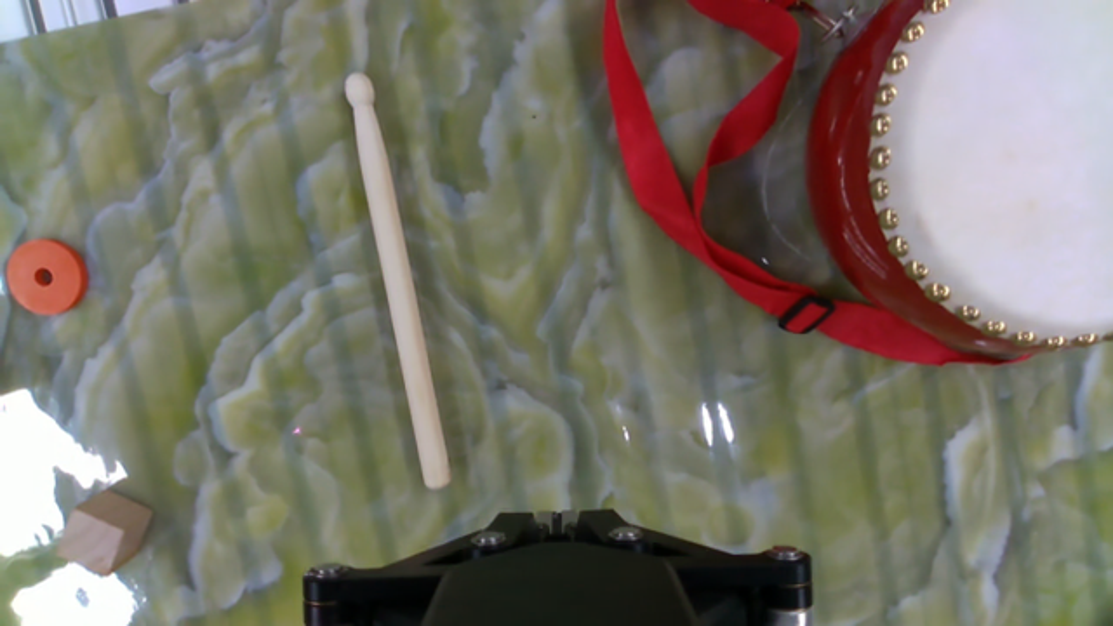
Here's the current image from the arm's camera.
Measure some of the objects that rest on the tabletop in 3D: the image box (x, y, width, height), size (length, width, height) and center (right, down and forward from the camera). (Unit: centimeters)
wooden block: [57, 490, 96, 86]; [3.5, 3.3, 3.1]; [-25.0, 12.1, 44.2] cm

